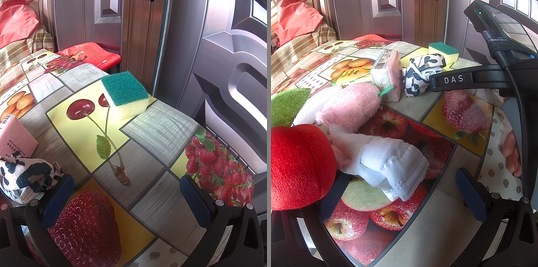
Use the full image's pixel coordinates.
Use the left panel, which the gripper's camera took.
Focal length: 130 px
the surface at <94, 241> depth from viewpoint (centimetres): 7.5
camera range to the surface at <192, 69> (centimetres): 31.6
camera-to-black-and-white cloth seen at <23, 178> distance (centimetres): 5.5
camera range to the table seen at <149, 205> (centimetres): 9.8
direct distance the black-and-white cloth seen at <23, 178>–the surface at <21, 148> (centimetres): 6.2
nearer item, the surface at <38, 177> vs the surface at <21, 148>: surface at <38, 177>
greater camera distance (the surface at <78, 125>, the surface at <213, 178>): surface at <78, 125>
